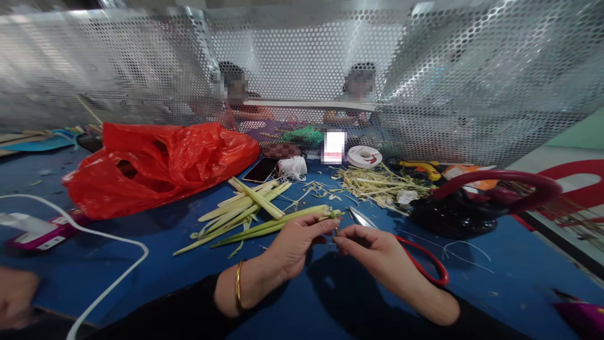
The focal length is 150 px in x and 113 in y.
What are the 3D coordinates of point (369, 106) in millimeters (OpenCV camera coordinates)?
(205, -242, 419)

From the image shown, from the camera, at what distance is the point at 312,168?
53.5 cm

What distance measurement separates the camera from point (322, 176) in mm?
494

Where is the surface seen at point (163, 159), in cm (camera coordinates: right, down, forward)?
(-28.6, -2.9, 30.8)

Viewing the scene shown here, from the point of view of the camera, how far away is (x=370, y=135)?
525 millimetres

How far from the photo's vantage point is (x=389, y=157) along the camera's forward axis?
537mm

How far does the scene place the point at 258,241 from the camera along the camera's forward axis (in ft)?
0.979

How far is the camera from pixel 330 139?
523 mm

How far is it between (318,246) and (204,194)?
1.137ft

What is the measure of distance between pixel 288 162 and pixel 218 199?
23.9 centimetres

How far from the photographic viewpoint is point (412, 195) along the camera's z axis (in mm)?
363

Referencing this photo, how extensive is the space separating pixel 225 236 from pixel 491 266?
509mm

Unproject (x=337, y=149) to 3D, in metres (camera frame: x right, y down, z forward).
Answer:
(0.144, -0.098, 0.538)

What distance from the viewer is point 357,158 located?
1.586ft

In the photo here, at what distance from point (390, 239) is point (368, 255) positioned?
0.041 meters

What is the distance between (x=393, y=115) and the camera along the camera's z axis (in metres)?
0.495

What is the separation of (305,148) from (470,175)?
47.0 centimetres
